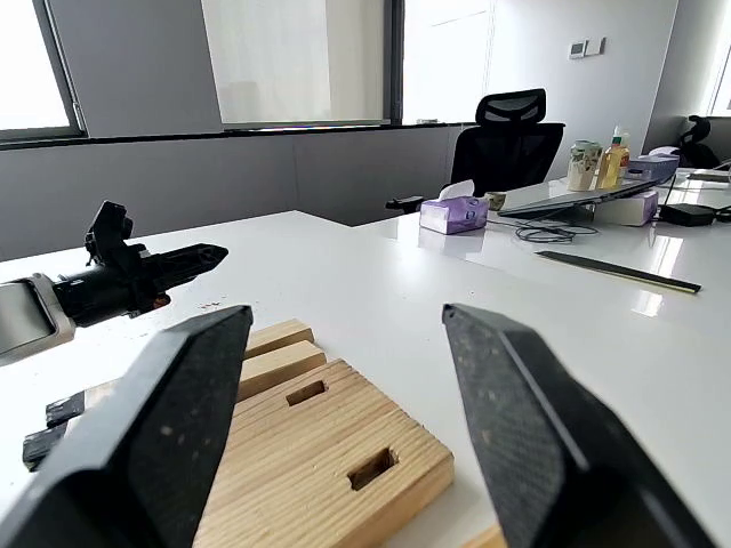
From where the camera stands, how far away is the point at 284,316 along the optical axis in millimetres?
442

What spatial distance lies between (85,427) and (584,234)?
33.20 inches

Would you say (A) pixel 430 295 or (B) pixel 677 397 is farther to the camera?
(A) pixel 430 295

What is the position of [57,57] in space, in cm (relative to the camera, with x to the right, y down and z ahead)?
(-96.2, -76.7, 109.9)

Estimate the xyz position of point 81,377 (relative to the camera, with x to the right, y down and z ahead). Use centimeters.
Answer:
(-27.0, 8.3, 34.4)

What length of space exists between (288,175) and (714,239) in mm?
1423

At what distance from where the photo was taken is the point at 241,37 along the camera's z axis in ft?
4.693

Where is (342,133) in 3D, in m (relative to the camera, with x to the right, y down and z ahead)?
(-0.060, -0.779, 1.681)

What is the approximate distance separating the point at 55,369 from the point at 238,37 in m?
1.561

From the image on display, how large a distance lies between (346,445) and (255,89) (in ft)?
5.538

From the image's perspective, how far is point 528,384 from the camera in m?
0.063

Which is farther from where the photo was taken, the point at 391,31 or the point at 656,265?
the point at 391,31

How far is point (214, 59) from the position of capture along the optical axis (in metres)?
1.400

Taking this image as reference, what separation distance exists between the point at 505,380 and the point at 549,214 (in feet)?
2.945

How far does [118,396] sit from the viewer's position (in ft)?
0.201

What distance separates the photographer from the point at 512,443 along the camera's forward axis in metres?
0.067

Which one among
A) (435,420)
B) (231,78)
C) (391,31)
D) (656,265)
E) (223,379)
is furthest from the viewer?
(391,31)

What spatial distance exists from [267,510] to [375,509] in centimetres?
6.0

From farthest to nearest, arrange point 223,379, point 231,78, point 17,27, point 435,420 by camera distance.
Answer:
point 231,78, point 17,27, point 435,420, point 223,379

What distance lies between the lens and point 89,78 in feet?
3.675

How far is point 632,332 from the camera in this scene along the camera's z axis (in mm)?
379

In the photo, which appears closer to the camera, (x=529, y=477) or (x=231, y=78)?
(x=529, y=477)

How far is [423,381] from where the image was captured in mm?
319
